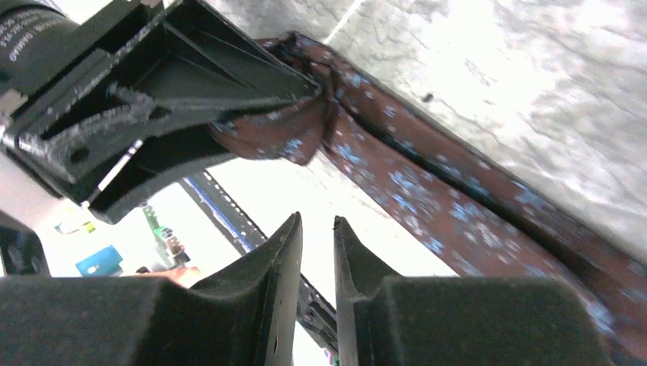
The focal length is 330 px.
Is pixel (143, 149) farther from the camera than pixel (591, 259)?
yes
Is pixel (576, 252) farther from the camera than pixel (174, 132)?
no
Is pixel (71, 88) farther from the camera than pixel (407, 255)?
no
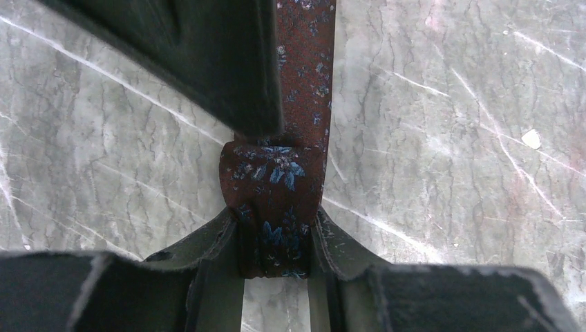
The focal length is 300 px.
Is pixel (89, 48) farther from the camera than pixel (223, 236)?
yes
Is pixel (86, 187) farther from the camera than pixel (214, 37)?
yes
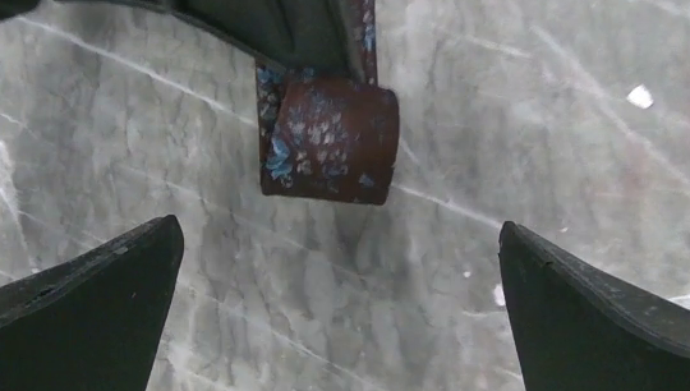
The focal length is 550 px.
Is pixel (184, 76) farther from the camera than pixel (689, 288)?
yes
